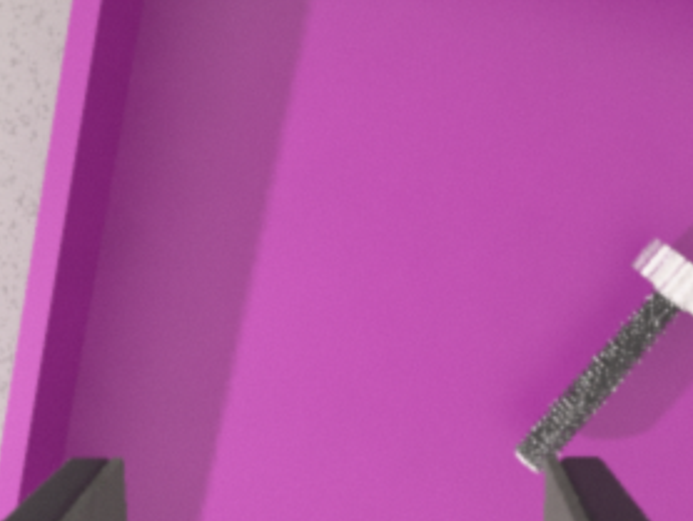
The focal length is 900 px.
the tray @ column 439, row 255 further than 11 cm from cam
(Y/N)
Y

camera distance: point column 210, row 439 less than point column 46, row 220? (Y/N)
N

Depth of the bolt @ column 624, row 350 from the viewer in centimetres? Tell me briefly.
Looks like 21.3 cm.

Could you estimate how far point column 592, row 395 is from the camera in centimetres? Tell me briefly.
About 21.4 cm.

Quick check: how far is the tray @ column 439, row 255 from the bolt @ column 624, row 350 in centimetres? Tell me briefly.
5.1 cm or so.

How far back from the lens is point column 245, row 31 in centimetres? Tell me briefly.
Looks like 22.2 cm.

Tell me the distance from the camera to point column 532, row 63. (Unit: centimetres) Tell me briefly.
21.8 cm.

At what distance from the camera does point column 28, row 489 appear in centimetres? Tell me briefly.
Looks like 22.4 cm.

